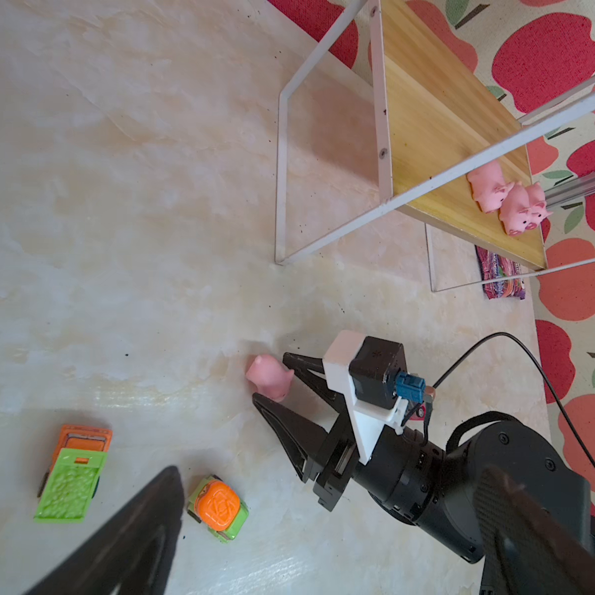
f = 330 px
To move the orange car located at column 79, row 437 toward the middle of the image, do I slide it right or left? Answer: right
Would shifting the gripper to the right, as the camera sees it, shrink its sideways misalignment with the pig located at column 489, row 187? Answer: yes
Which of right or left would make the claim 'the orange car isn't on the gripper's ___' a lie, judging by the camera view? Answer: left
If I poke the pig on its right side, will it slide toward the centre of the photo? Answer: yes
